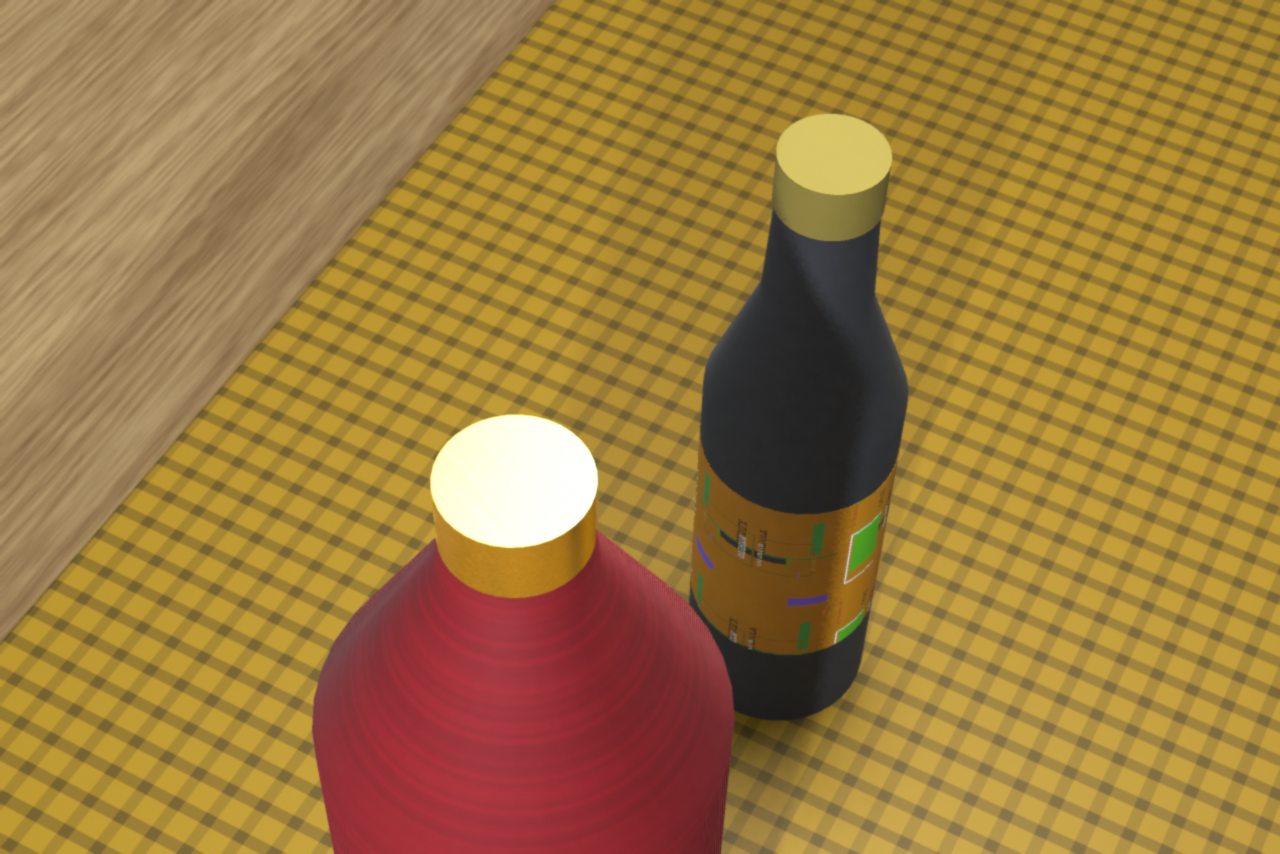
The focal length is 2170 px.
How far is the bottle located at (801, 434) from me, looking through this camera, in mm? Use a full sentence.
Relative to the camera, the bottle located at (801, 434) sits at a depth of 610 millimeters.
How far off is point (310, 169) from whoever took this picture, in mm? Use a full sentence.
Measured from the camera, point (310, 169) is 1889 millimeters away.
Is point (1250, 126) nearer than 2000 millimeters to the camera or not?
yes
